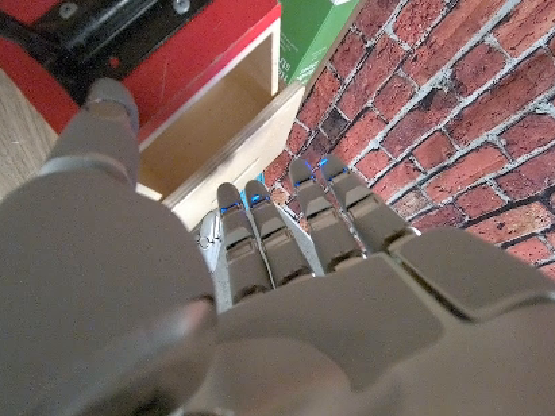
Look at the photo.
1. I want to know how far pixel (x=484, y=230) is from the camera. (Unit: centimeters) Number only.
68.1
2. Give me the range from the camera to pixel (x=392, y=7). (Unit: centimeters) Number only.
55.6
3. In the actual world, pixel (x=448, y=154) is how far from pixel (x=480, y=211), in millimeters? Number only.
139
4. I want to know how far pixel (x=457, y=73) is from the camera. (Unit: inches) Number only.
21.8
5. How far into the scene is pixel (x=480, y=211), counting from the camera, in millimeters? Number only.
663
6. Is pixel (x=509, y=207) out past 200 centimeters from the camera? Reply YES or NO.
NO.
